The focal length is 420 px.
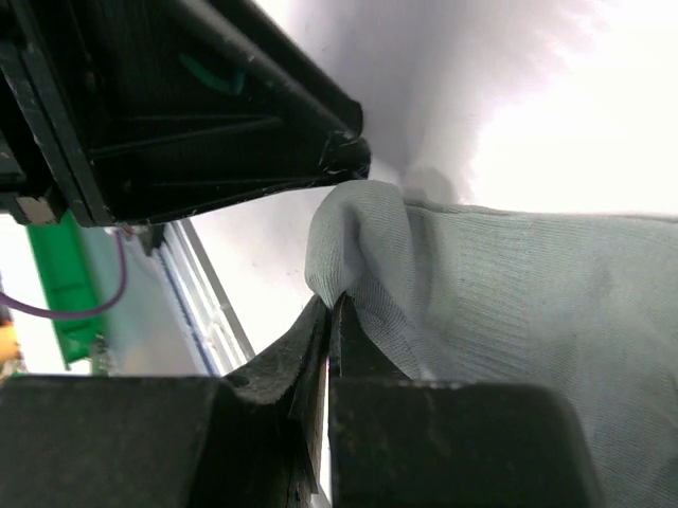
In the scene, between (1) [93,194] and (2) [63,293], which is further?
(2) [63,293]

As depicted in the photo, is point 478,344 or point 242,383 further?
point 478,344

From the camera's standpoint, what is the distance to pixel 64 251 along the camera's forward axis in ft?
2.18

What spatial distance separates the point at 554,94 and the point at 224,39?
8.3 cm

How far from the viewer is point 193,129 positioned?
0.11 metres

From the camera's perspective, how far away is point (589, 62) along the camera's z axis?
0.322ft

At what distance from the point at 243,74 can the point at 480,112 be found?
2.67 inches

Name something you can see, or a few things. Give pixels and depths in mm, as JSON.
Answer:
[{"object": "grey sock", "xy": [509, 318], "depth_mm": 128}]

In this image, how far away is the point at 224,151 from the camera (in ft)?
0.40

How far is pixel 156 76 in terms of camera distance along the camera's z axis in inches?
4.15

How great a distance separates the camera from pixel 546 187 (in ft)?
0.37

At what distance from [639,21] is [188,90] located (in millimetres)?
108

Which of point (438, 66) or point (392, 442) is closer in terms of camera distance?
point (392, 442)

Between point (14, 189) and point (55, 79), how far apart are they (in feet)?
0.10

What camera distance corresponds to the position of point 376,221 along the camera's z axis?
134 millimetres

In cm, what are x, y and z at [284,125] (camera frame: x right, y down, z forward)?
(-1.8, -3.7, 12.1)

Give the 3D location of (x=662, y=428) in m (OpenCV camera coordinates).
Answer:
(0.076, 0.043, 0.099)

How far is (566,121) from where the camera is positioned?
105mm
